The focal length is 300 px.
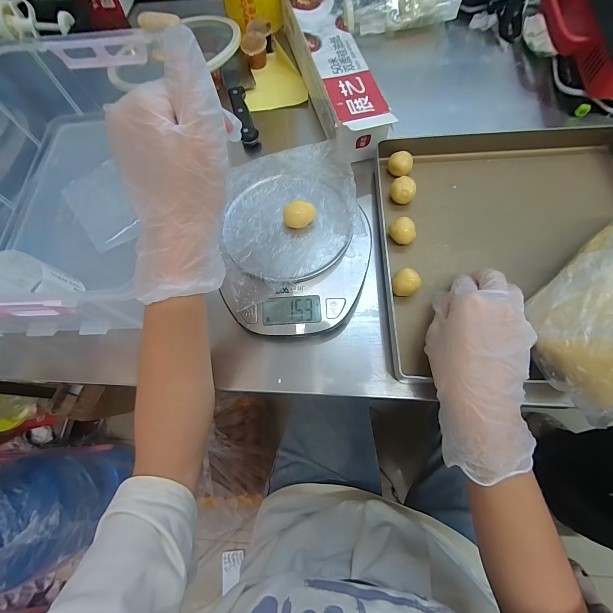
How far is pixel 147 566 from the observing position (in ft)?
0.665

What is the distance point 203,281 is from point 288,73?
42.5 centimetres

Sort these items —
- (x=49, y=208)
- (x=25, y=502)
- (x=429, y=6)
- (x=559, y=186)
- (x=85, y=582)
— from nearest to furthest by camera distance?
(x=85, y=582) < (x=559, y=186) < (x=49, y=208) < (x=429, y=6) < (x=25, y=502)

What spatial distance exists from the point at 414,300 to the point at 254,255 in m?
0.170

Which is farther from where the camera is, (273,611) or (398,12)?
(398,12)

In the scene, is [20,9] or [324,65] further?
[20,9]

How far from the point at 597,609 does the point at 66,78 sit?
1497 mm

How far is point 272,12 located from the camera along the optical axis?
47.4 centimetres

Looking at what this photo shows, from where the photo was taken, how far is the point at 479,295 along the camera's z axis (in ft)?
0.748

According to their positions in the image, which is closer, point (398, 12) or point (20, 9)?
point (398, 12)

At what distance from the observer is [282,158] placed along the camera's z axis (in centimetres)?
35.2

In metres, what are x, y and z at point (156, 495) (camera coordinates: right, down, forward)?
(-0.125, 0.158, 0.250)

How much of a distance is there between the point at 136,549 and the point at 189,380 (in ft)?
0.383

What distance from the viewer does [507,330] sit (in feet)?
0.727

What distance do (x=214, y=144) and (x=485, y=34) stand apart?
1.834 feet

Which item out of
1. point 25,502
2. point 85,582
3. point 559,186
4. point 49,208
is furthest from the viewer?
point 25,502

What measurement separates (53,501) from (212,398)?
688 millimetres

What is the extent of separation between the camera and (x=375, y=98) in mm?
347

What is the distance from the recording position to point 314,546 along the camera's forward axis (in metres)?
0.382

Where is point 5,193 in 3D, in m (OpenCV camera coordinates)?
(-0.393, -0.148, 0.392)

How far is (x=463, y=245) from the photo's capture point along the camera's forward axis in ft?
1.085

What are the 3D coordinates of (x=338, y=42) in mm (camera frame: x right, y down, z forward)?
(42, -339, 386)

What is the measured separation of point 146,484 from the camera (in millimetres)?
253
